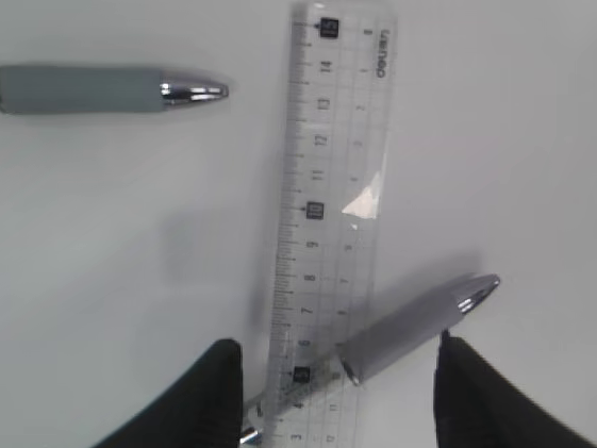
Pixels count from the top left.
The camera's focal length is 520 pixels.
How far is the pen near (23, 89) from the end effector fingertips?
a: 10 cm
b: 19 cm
a
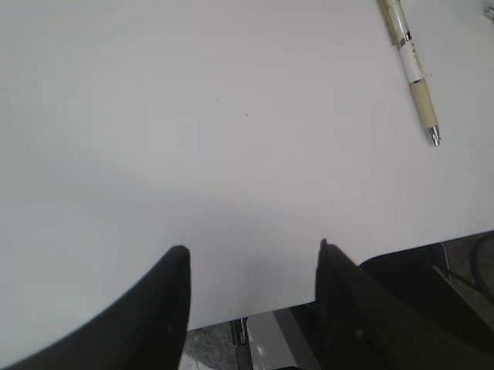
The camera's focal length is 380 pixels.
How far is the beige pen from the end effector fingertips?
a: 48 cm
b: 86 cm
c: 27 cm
c
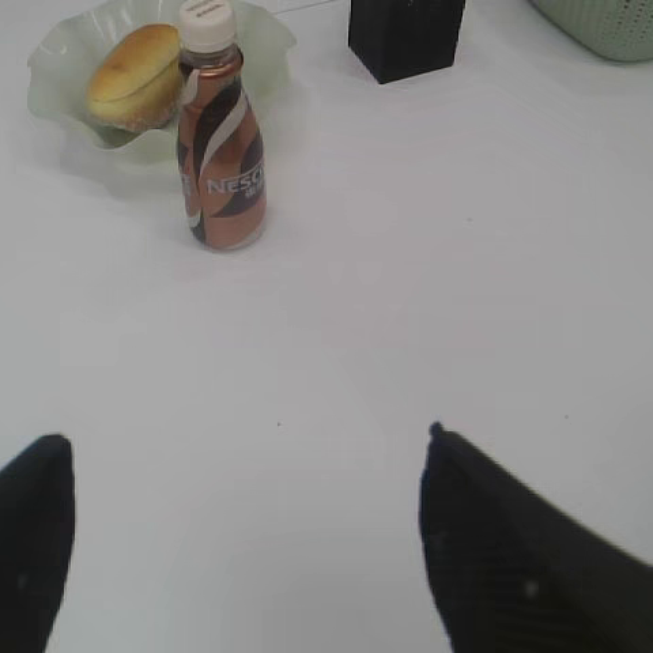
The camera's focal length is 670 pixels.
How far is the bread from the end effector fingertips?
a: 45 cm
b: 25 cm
a
